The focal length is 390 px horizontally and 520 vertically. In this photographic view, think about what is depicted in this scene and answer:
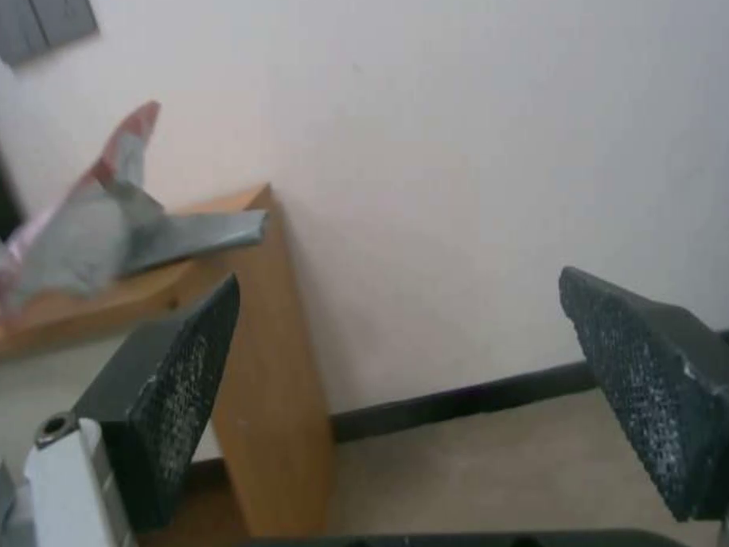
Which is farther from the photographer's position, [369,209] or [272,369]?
[369,209]

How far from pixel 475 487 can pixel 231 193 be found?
57.9cm

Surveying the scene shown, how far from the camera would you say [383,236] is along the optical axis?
0.698m

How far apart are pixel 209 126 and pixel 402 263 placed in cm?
38.0

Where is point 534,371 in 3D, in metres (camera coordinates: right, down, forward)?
(0.339, 0.147, 0.768)

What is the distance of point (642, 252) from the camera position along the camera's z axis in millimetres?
688

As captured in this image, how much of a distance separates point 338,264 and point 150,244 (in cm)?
33.7

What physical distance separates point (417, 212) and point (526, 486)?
39.8 centimetres

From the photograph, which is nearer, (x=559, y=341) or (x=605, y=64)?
(x=605, y=64)

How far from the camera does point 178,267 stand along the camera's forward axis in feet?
1.376

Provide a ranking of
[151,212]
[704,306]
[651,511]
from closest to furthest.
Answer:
[151,212] → [651,511] → [704,306]

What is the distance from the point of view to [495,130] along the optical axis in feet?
2.083

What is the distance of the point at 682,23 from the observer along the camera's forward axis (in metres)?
0.573

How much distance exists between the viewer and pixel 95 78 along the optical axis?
0.642 metres

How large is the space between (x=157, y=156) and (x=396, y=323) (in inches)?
19.17

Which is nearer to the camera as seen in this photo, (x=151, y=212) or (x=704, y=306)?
(x=151, y=212)

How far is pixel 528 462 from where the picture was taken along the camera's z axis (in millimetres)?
682

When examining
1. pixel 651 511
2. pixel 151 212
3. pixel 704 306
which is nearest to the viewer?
pixel 151 212

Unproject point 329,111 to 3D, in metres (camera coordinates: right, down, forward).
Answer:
(-0.058, -0.201, 0.639)

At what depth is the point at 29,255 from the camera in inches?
15.66

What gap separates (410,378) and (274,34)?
53.3 centimetres

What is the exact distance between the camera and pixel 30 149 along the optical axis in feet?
2.231

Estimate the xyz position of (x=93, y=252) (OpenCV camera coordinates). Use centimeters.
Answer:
(-29.7, -1.7, 42.1)
